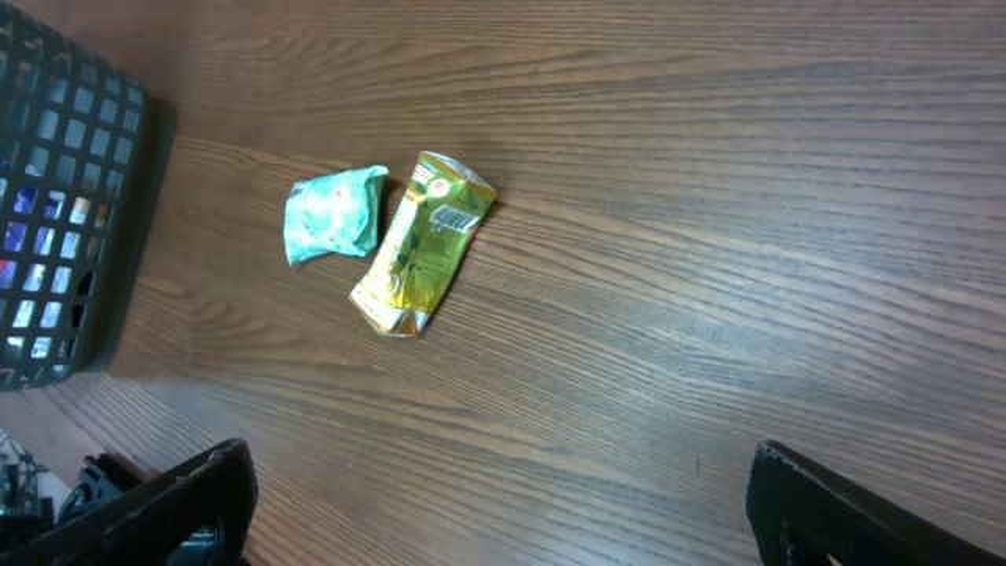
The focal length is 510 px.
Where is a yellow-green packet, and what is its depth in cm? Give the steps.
Position in the image: (396, 296)
Edge pixels: (379, 332), (463, 165)
Size in the image = √((463 − 379)² + (332 − 165)²) = 187 px
True size ≈ 13.5 cm
Distance from the camera = focal length × true size / size in the image = 510 × 13.5 / 187 = 36.8 cm
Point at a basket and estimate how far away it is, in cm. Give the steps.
Position in the image: (85, 131)
Edge pixels: (86, 51), (86, 368)
Size in the image = 368 − 51 = 317 px
True size ≈ 34.4 cm
Distance from the camera = focal length × true size / size in the image = 510 × 34.4 / 317 = 55.3 cm
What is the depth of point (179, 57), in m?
0.619
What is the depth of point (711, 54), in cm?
34.5
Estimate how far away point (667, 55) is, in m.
0.357
